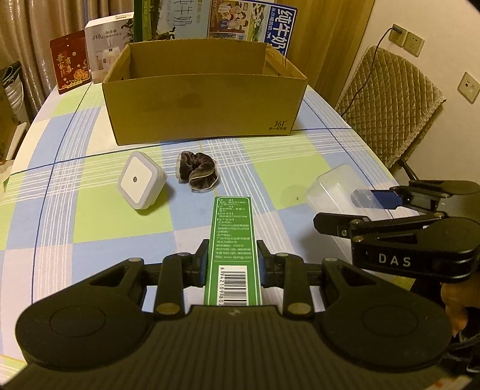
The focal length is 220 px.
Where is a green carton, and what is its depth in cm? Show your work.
Pixel: (232, 237)
Edges: (208, 251), (256, 251)
Span in pixels = 256 - 208 = 48 px
True span: about 2.8 cm
Distance from the camera = focal length * true span / span in pixels = 220 * 2.8 / 48 = 12.8 cm
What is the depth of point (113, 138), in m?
0.37
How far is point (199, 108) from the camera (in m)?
0.34
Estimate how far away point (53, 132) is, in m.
0.36
